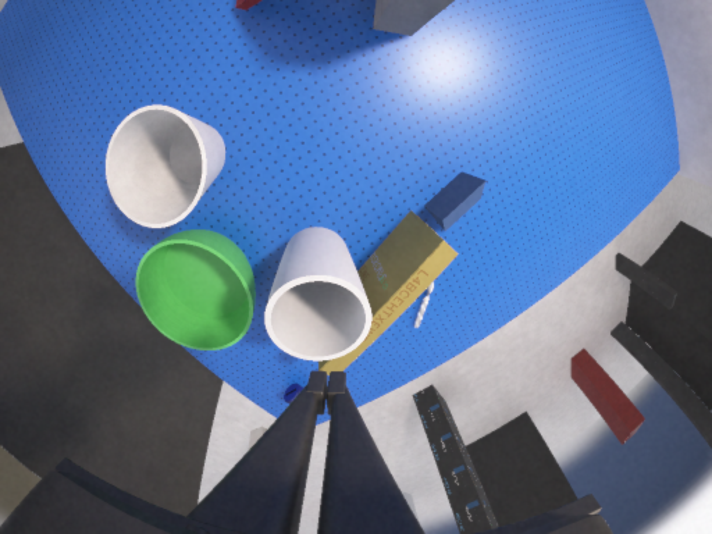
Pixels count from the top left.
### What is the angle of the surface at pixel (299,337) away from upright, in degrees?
2 degrees.

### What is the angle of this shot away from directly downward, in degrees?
28 degrees.

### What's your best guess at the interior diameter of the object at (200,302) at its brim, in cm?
11.5 cm.

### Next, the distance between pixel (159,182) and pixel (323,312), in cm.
18.7 cm.

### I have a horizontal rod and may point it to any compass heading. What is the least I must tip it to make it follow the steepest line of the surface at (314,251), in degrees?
87 degrees.

